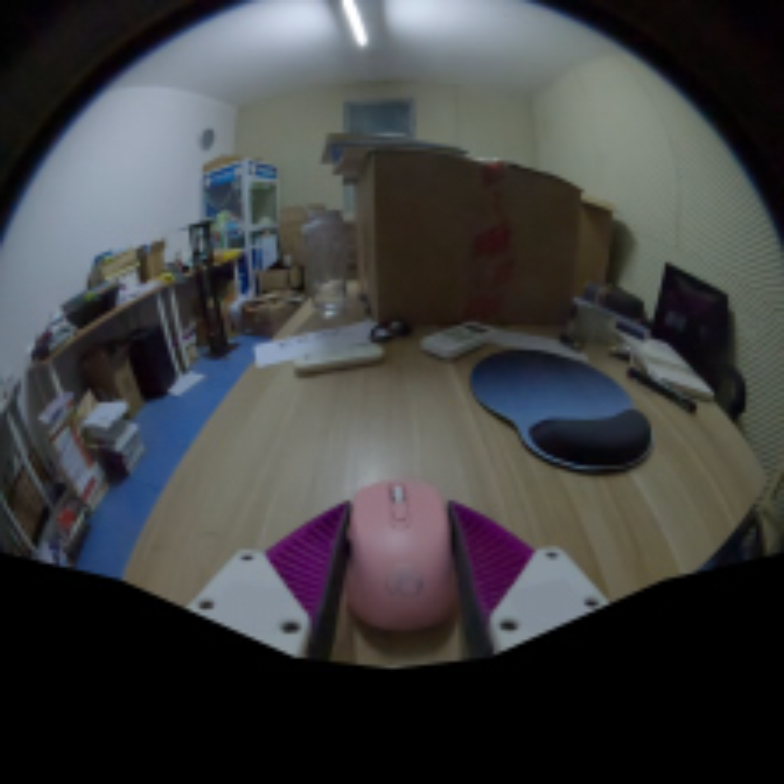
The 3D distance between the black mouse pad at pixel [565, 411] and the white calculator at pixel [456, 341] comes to 19.3 cm.
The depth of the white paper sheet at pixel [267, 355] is 44.5 cm.
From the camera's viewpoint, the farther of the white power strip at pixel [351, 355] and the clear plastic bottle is the clear plastic bottle.
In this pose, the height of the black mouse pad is 2.3 cm.
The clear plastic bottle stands 19.2 cm high.
